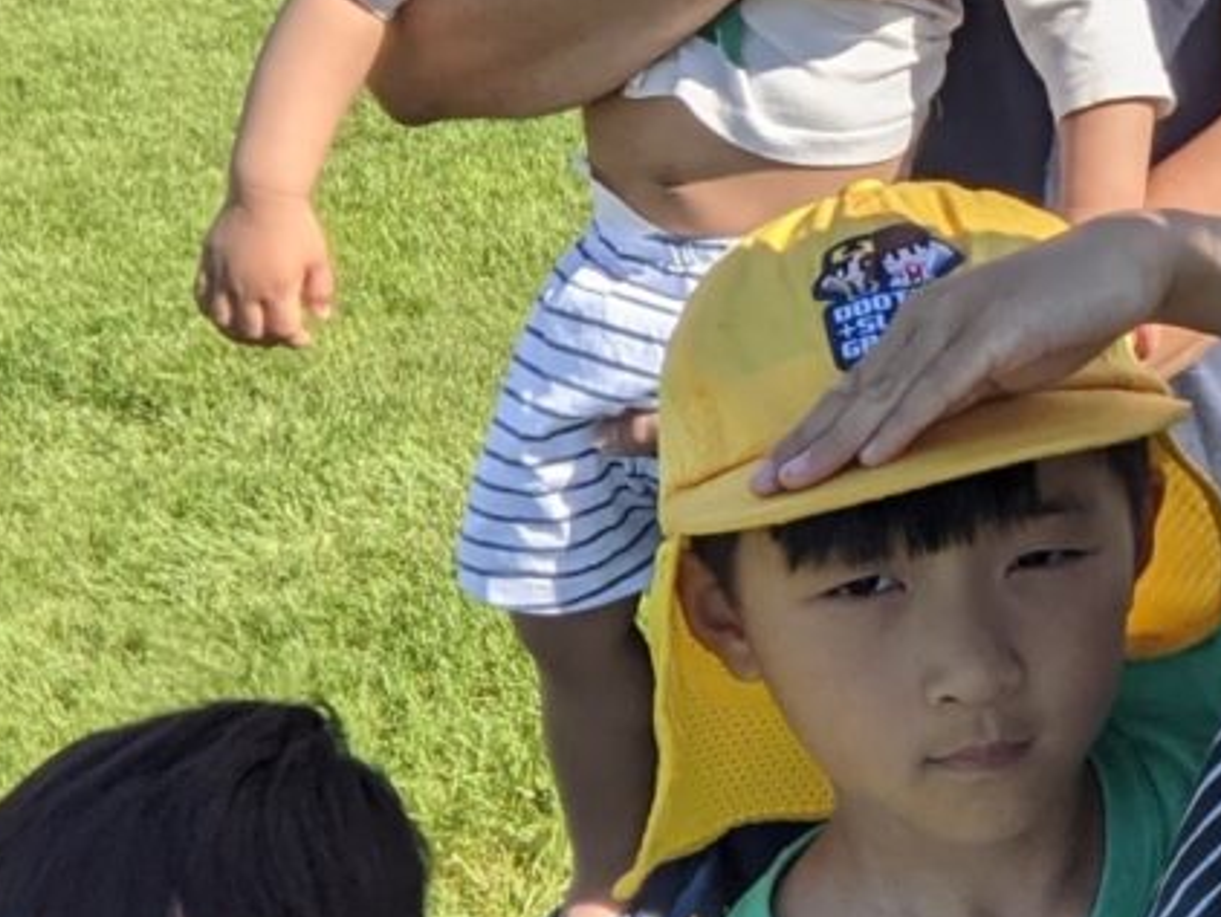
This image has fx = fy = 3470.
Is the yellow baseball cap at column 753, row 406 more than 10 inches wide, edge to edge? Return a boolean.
False
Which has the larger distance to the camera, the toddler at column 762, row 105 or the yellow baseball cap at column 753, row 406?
The toddler
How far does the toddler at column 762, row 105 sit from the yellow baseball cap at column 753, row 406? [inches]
Roughly 12.2 inches
